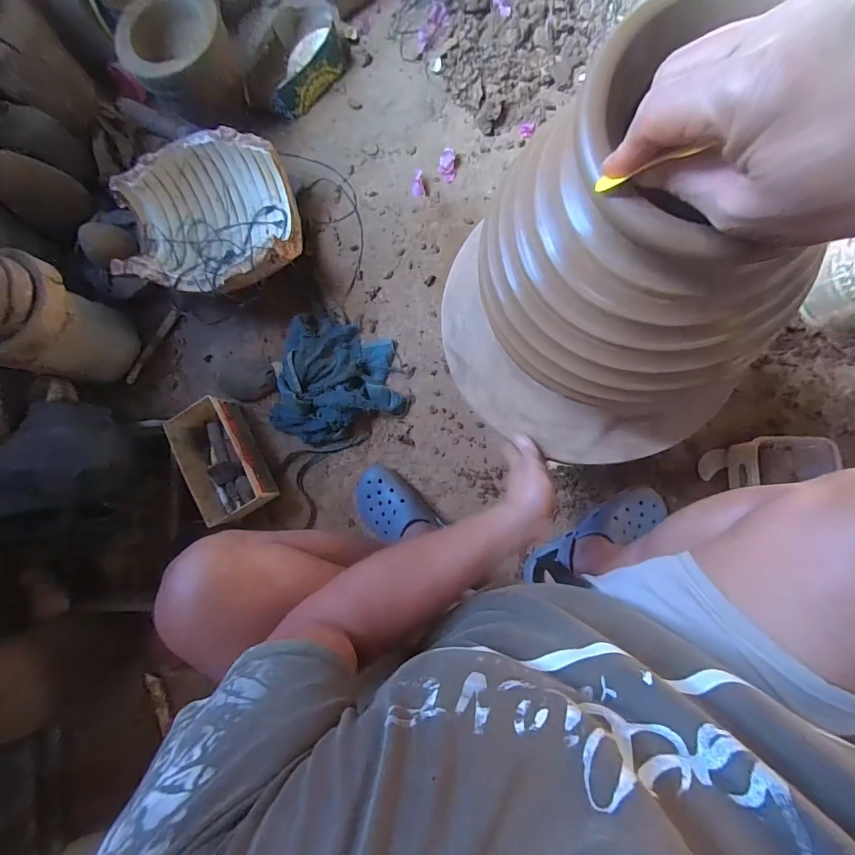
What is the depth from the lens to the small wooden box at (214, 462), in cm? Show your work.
Edge pixels: (194, 402), (247, 516)
Physical span across the view ≈ 26.1 cm
Span in pixels = √((247 − 194)² + (516 − 402)²) = 126 px
Focal length ≈ 400 px
Distance from the camera = focal length × physical span ÷ span in pixels = 400 × 26.1 ÷ 126 = 82.9 cm
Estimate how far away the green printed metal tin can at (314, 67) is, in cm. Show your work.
Edge pixels: (342, 39), (272, 112)
Physical span across the view ≈ 23.5 cm
Span in pixels = √((342 − 272)² + (112 − 39)²) = 101 px
Distance from the camera = focal length × physical span ÷ span in pixels = 400 × 23.5 ÷ 101 = 93.1 cm
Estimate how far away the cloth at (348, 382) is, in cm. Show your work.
Edge pixels: (273, 404), (409, 404)
Physical span across the view ≈ 28.3 cm
Span in pixels = 409 − 273 = 136 px
Distance from the camera = focal length × physical span ÷ span in pixels = 400 × 28.3 ÷ 136 = 83.2 cm
